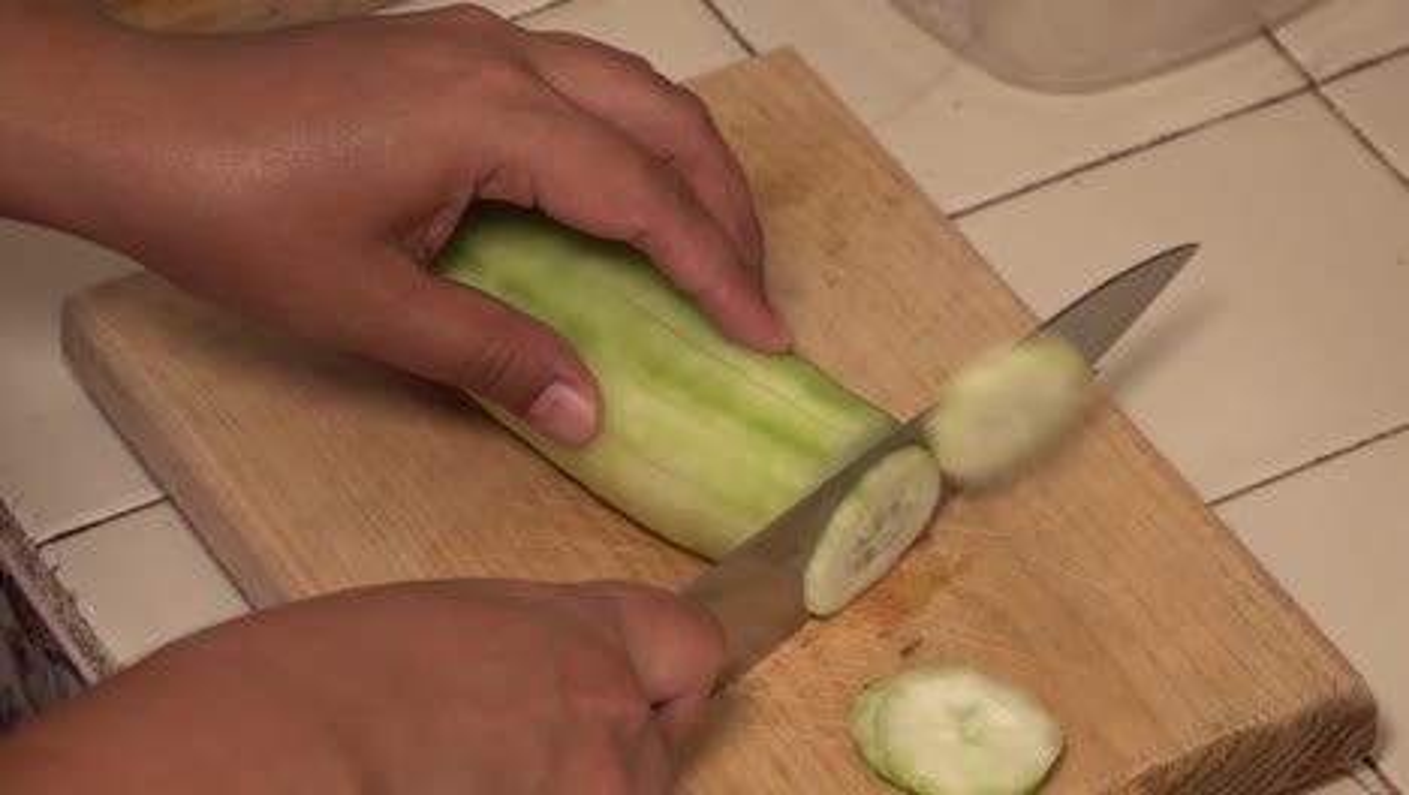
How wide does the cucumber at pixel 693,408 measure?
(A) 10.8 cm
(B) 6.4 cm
(B) 6.4 cm
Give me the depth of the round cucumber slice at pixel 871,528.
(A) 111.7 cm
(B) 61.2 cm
(A) 111.7 cm
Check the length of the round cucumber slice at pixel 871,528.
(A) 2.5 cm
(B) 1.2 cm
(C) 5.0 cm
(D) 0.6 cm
(C) 5.0 cm
